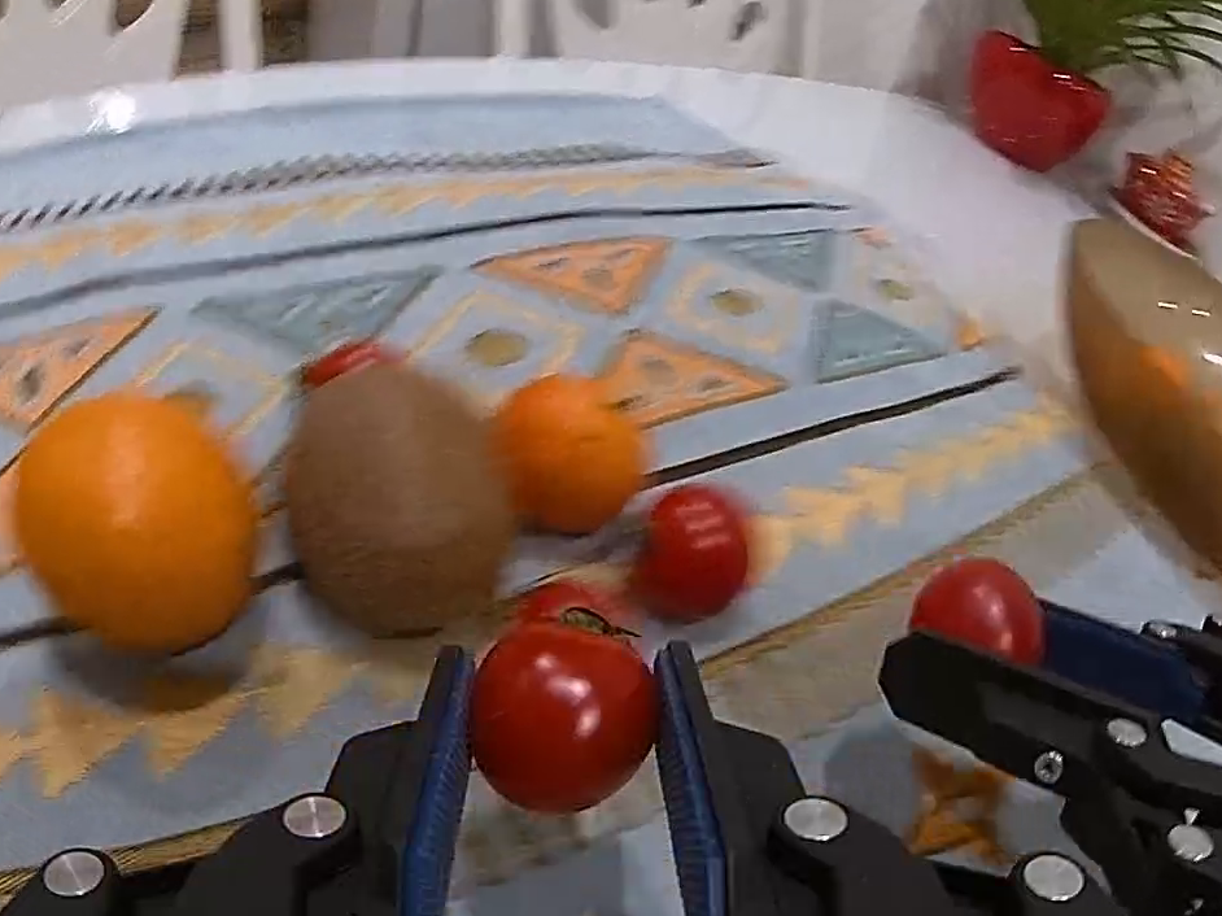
How broad is the red tomato?
3.1 cm.
Let me know the depth of the plant.
59.1 cm.
Which is at less depth: the amber bowl or the kiwi?
The kiwi.
Depth to the red tomato, please.
10.6 cm.
